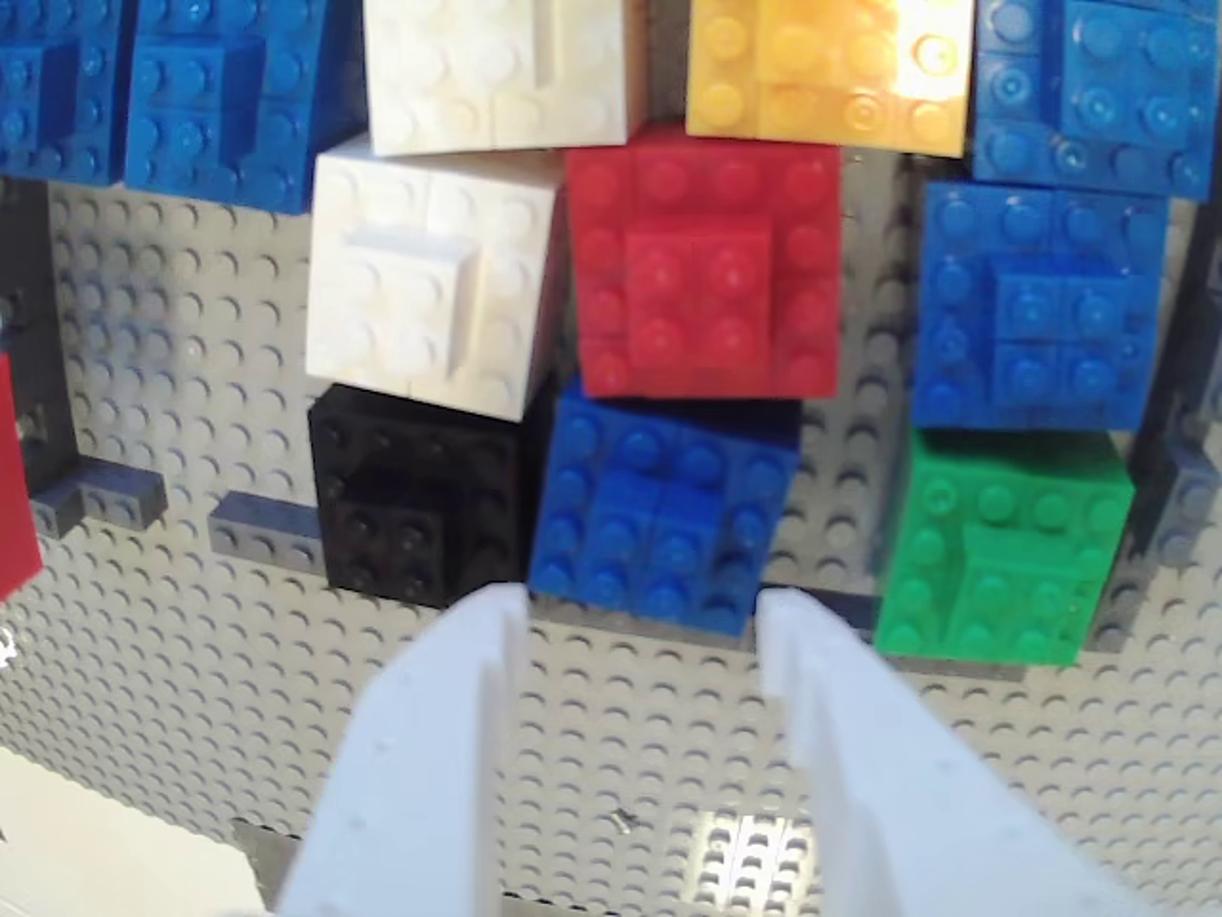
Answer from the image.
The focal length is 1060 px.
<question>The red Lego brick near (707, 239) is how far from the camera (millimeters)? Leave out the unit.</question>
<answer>116</answer>
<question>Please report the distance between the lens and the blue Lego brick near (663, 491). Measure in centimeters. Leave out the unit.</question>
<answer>13.5</answer>
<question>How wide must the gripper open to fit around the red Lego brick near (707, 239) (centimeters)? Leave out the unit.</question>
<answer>3.2</answer>
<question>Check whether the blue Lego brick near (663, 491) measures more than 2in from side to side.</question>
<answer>no</answer>
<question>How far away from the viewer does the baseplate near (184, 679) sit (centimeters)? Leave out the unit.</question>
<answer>20.7</answer>
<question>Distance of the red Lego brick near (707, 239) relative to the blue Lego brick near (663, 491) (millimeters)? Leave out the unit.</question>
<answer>35</answer>
